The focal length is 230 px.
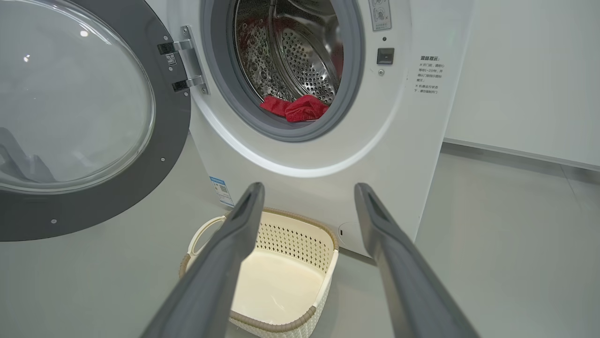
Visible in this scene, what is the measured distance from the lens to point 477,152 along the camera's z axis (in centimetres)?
84.8

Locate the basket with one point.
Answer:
(300,239)

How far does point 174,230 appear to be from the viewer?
0.684 meters

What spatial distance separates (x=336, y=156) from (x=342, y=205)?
0.107 meters

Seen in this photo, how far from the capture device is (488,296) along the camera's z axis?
452 millimetres

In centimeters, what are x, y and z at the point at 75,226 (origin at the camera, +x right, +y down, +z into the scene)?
(-36.8, 9.6, 36.4)

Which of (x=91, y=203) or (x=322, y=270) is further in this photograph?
(x=322, y=270)

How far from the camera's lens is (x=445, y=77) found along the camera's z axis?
0.879 ft

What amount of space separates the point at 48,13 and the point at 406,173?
558 mm

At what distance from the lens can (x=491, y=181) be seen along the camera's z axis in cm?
72.4

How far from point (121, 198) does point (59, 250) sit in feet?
1.723

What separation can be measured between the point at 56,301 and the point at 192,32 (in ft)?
2.334

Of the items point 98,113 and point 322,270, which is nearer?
point 98,113

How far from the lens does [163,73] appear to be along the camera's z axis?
1.366ft

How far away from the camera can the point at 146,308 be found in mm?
494

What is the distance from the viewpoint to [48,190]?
1.067ft

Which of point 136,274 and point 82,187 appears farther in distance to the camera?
point 136,274

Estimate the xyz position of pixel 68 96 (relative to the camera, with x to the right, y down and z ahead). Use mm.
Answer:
(-340, -105, 323)

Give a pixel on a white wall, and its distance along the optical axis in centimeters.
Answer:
[515, 70], 63.1 centimeters
